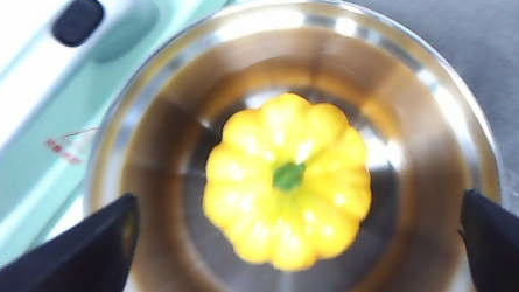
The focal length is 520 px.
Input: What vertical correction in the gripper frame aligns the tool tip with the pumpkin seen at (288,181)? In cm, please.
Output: Down by 4.8 cm.
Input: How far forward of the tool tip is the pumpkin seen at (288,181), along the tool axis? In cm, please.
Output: Approximately 9.0 cm.
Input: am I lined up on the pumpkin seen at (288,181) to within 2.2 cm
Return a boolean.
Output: False
